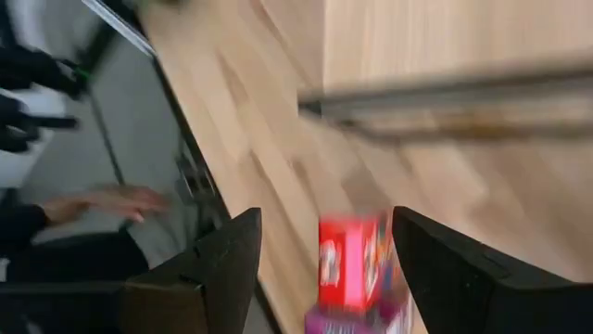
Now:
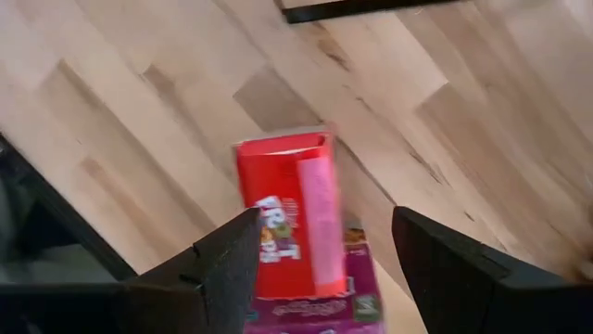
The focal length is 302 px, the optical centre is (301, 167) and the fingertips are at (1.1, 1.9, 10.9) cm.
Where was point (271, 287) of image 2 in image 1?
[324, 298]
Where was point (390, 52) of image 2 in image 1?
[447, 168]
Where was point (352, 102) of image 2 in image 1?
[415, 196]
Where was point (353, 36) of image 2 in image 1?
[419, 155]
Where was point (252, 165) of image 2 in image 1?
[324, 228]
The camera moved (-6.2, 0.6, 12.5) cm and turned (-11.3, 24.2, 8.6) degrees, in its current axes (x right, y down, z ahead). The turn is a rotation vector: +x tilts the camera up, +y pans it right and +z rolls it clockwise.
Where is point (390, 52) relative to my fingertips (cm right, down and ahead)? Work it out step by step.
Same point in image 1: (447, 168)
Lens distortion: small
With the camera's turn undone = (447, 168) rotated by (11.3, -24.2, -8.6) degrees = (305, 99)
Disparity in x = 305 − 390 = -85 px
Pixels from centre = 305 − 301 = 4 px
Depth = (focal length × move right − pixels from centre × move ahead) / disparity = (302 × (-6.2) − 4 × 12.5) / (-85) = (-1872.4 − 50) / (-85) = -1922.4 / (-85) = 22.6 cm
Right of the camera = (x − centre x) × depth / focal length = (390 − 301) × 22.6 / 302 = 6.7 cm
Down from the camera = (y − centre y) × depth / focal length = (52 − 167) × 22.6 / 302 = -8.6 cm
From the fingertips = (right, down, depth) − fingertips = (6.7, -8.6, 22.6) − (1.1, 1.9, 10.9) = (5.6, -10.5, 11.7) cm
Between the fingers? no
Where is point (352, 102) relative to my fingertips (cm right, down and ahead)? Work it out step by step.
Same point in image 1: (415, 196)
Lens distortion: small
With the camera's turn undone = (415, 196) rotated by (11.3, -24.2, -8.6) degrees = (281, 129)
Disparity in x = 281 − 352 = -71 px
Pixels from centre = 281 − 301 = -20 px
Depth = (focal length × move right − pixels from centre × move ahead) / disparity = (302 × (-6.2) − (-20) × 12.5) / (-71) = (-1872.4 − (-250)) / (-71) = -1622.4 / (-71) = 22.9 cm
Right of the camera = (x − centre x) × depth / focal length = (352 − 301) × 22.9 / 302 = 3.9 cm
Down from the camera = (y − centre y) × depth / focal length = (102 − 167) × 22.9 / 302 = -4.9 cm
From the fingertips = (right, down, depth) − fingertips = (3.9, -4.9, 22.9) − (1.1, 1.9, 10.9) = (2.8, -6.8, 12.0) cm
Between the fingers? no
